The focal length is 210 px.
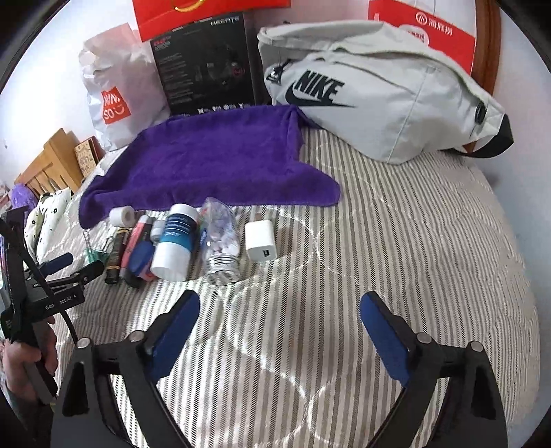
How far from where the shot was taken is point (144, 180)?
0.290 meters

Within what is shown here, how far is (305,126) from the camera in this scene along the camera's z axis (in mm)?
337

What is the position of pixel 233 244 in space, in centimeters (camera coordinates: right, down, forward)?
(-4.2, 0.9, 18.6)

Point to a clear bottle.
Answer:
(220, 241)

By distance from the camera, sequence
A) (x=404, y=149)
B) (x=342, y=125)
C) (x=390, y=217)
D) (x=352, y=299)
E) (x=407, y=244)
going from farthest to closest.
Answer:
(x=342, y=125) > (x=404, y=149) > (x=390, y=217) > (x=407, y=244) > (x=352, y=299)

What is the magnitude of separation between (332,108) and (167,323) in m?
0.315

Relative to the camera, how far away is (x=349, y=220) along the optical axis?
0.712 ft

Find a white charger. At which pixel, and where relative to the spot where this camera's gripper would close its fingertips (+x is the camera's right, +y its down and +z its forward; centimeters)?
(261, 241), offset (-1.7, -3.0, 5.3)

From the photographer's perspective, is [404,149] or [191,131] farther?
[191,131]

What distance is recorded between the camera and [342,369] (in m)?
0.137

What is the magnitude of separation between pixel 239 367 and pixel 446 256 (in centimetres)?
23.5

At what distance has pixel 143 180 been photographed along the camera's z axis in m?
0.290

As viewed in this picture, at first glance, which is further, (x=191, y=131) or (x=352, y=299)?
(x=191, y=131)

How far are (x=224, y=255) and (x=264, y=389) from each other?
116mm

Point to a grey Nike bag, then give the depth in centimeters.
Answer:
(379, 90), 19.6 centimeters

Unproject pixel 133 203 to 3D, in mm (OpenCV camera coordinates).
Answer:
(-204, -43, 242)

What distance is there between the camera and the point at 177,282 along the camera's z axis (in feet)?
0.624

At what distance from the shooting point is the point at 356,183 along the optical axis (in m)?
0.248

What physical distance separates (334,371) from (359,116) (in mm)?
291

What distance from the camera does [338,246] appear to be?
201 millimetres
